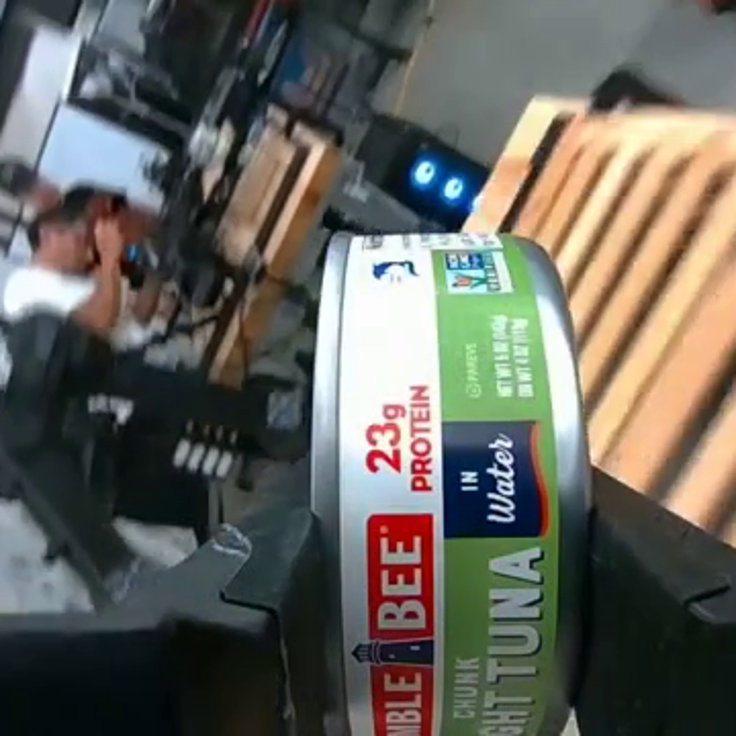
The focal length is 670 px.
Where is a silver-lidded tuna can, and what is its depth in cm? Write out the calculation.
Pixel: (450, 442)
Edges: (313, 485), (587, 485)
Apparent size = 587 − 313 = 274 px
Actual size ≈ 3.3 cm
Distance = focal length × actual size ÷ apparent size = 670 × 3.3 ÷ 274 = 8.1 cm
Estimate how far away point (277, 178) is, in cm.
190.6
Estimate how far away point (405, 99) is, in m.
3.668
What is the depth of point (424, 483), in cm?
8.0
